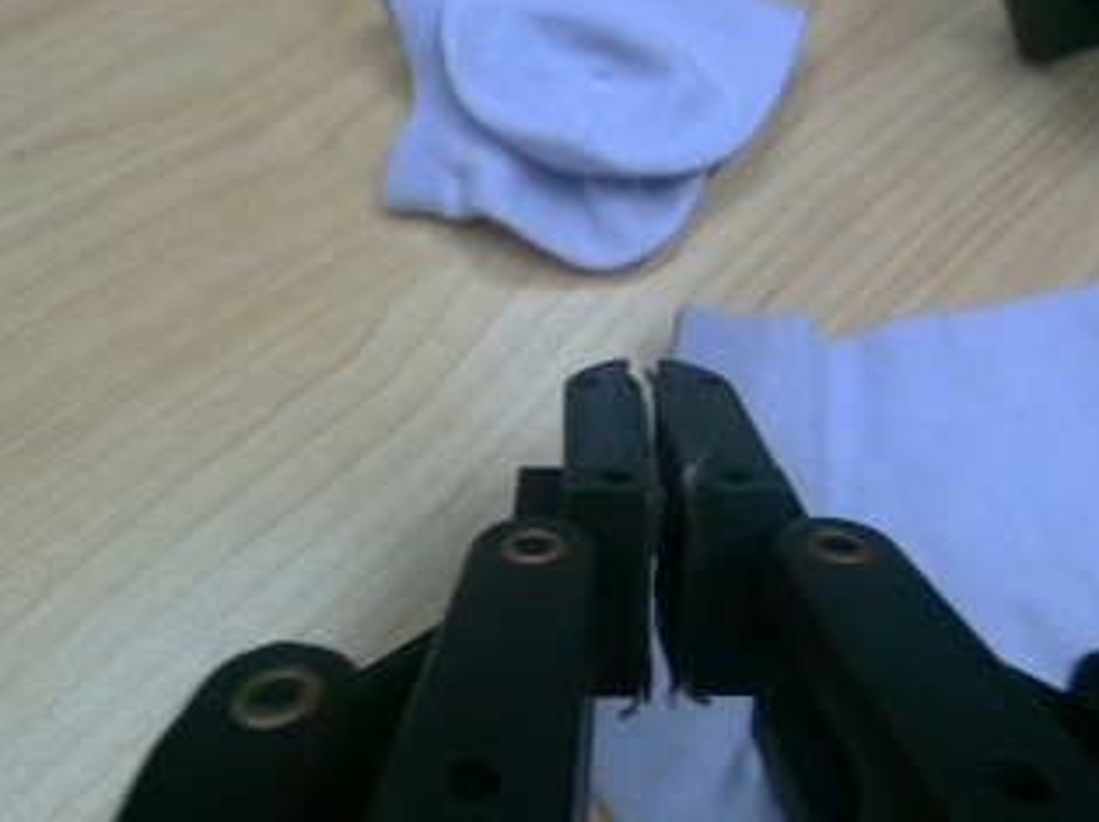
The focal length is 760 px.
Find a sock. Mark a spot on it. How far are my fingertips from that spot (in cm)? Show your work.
Where the fingertips would meet: pixel (635, 453), depth ~ 11.4 cm
Sock: pixel (617, 75), depth ~ 17.8 cm
Forward = object depth - fingertip depth = 17.8 - 11.4 = 6.4 cm
Right of the fingertips ~ 0.1 cm
Down from the fingertips ~ -8.4 cm
Total distance = sqrt(forward**2 + right**2 + down**2) = sqrt(6.4**2 + 0.1**2 + (-8.4)**2) = 10.6 cm
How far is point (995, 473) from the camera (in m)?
0.147
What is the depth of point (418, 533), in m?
0.139
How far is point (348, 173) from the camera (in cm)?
17.8
